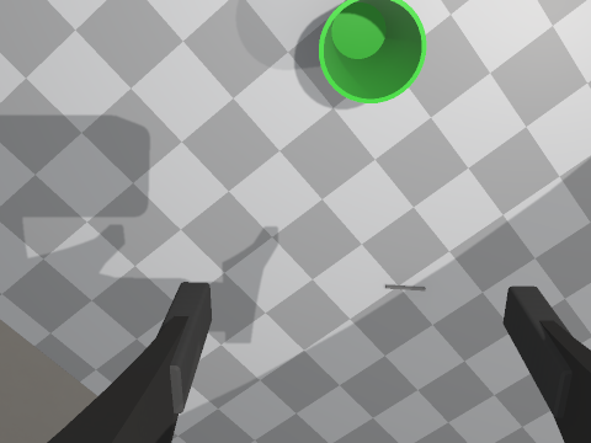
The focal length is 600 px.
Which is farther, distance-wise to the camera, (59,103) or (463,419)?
(463,419)

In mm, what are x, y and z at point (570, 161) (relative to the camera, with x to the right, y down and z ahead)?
(234, -51, 499)

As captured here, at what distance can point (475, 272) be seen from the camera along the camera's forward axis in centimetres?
54.5

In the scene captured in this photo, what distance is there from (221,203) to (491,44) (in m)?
0.255

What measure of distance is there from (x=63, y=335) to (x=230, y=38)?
1.058 feet

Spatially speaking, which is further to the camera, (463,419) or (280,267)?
(463,419)

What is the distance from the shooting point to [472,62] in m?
0.464

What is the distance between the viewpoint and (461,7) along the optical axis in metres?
0.447

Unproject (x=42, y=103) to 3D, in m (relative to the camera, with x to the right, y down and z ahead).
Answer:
(-0.200, -0.093, 0.478)

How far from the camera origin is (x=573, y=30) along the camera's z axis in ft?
1.488

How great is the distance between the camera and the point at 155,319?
1.854 ft

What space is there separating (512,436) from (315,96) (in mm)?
424

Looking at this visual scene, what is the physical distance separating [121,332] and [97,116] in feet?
0.690

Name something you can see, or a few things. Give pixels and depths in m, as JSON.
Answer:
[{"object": "cup", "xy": [372, 49], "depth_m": 0.456}]

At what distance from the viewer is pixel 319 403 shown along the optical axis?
609 millimetres

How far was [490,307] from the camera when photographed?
0.561 metres

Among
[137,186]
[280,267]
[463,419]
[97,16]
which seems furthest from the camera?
[463,419]

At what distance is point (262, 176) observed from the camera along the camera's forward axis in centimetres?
50.4
